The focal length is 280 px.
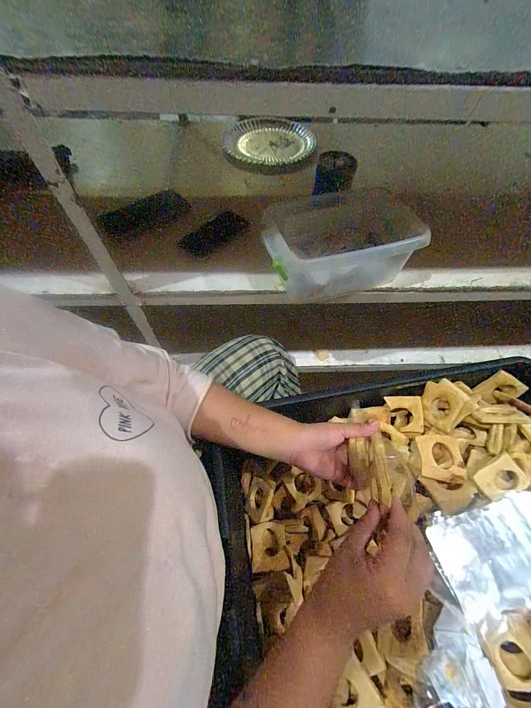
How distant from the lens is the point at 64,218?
0.333 meters

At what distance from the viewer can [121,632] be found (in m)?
0.150

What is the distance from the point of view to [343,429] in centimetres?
35.0

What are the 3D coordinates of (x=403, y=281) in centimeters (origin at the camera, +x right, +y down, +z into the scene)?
(22.6, -11.8, 45.7)

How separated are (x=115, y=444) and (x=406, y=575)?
252 millimetres

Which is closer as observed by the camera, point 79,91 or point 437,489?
point 79,91

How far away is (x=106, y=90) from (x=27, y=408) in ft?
0.847

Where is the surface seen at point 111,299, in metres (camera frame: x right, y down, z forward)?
(-0.244, -0.087, 0.443)

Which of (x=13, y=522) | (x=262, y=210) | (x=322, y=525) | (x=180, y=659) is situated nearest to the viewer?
(x=13, y=522)

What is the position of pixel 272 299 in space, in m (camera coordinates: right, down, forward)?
(0.011, -0.088, 0.455)

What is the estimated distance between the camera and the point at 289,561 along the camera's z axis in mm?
392

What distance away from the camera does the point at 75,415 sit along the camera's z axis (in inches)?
7.27

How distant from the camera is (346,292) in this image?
443 mm

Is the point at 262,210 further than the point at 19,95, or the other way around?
the point at 262,210

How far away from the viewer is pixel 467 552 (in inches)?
13.92

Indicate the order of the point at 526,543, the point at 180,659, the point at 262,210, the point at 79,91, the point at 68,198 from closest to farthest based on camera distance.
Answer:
1. the point at 180,659
2. the point at 79,91
3. the point at 68,198
4. the point at 526,543
5. the point at 262,210

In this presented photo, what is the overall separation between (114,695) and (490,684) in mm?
383

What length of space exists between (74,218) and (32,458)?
0.962 feet

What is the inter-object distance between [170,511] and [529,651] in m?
0.438

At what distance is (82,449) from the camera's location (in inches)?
6.96

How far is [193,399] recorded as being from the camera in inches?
13.42

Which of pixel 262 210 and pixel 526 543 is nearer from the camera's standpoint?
pixel 526 543

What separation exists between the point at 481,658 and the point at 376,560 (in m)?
0.210
